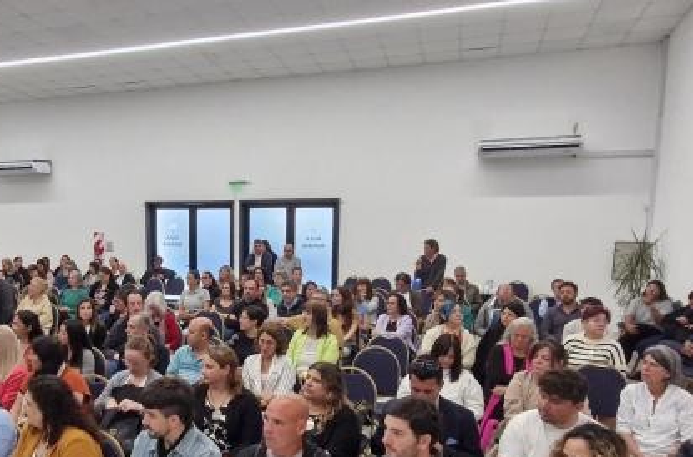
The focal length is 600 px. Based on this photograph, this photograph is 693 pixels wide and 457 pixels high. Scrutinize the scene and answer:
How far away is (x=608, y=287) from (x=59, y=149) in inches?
417

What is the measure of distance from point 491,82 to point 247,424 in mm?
9110

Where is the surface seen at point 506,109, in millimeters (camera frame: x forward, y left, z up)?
(11086, -2380, 1821)

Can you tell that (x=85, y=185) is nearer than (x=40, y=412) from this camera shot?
No

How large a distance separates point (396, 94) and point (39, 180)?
755 centimetres

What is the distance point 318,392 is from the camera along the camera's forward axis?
2.98m

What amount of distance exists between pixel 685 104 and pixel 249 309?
6.80m

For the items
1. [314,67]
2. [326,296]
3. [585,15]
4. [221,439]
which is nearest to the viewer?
[221,439]

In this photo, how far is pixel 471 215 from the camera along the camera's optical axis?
11095 millimetres

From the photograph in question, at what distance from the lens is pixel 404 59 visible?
35.6 feet

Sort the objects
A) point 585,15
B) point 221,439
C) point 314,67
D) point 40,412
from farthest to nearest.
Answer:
point 314,67, point 585,15, point 221,439, point 40,412

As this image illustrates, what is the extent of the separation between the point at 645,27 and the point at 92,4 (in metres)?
7.55

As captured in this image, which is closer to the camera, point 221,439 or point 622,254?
point 221,439

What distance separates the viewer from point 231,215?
11.9m

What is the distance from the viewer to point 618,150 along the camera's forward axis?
10.9 metres

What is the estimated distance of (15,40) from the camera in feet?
28.1

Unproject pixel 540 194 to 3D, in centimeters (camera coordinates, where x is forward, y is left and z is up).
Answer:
(1100, -292, 44)

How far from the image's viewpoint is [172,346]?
5484 mm

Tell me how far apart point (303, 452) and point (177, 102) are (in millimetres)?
10516

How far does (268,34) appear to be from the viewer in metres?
9.09

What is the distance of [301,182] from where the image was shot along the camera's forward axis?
37.9ft

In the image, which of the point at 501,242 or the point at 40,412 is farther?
the point at 501,242

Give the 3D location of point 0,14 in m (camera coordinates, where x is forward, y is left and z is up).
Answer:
(7.55, 4.57, 2.83)
